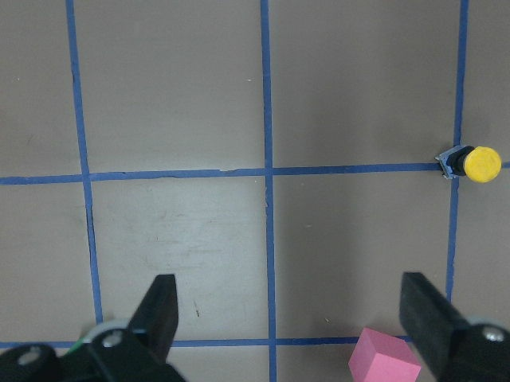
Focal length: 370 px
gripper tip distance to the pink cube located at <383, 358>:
367 mm
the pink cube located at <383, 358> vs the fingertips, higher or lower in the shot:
lower
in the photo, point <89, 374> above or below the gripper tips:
below
